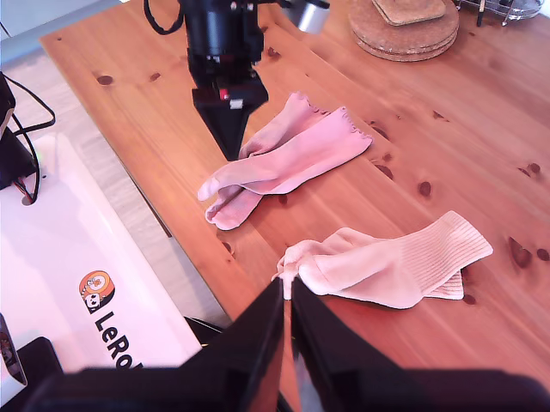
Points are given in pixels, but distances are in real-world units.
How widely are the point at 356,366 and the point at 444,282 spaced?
1.262 ft

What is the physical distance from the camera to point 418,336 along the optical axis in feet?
1.33

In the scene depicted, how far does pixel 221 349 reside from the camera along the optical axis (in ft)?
0.28

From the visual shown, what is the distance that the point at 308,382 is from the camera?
95mm

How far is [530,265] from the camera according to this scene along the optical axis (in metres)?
0.44

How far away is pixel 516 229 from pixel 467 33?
1.275ft

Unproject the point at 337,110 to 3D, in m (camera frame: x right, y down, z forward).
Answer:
(0.078, -0.136, 0.541)

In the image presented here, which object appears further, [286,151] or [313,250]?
[286,151]

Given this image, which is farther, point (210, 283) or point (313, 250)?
point (210, 283)

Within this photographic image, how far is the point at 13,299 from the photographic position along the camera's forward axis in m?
0.43

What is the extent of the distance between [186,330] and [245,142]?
0.913 ft

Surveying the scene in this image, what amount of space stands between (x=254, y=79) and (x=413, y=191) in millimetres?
277

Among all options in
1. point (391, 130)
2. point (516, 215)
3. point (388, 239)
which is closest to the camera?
point (388, 239)

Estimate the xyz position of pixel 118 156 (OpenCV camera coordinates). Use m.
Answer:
(-0.236, -0.074, 0.565)

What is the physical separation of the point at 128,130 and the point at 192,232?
0.22 meters

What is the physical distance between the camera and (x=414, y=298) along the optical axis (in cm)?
40.9

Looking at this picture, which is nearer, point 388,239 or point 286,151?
point 388,239

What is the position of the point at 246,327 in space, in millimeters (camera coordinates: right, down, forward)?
(-8, 29, 94)

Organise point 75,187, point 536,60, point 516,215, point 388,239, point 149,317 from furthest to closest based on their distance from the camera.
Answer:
1. point 536,60
2. point 75,187
3. point 516,215
4. point 388,239
5. point 149,317

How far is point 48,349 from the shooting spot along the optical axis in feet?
1.27

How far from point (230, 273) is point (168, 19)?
1.786 feet

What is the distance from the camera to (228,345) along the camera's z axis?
86 millimetres

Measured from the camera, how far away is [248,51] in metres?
0.32
